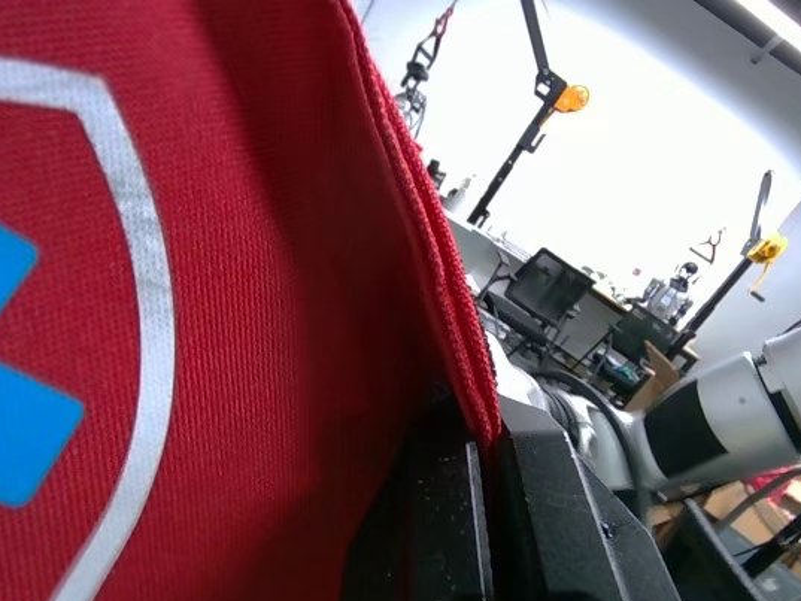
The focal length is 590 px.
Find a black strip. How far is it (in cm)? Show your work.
Position in the image: (680, 436)
Opposite edges: (667, 398), (695, 466)
Span in the image = sqrt((695 - 667)^2 + (466 - 398)^2) = 74 px
Actual span ≈ 4.1 cm
Distance from the camera = focal length * actual span / span in the image = 590 * 4.1 / 74 = 32.7 cm
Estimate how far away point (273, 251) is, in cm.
8.7
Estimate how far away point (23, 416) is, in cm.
7.6
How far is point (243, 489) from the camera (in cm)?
8.7
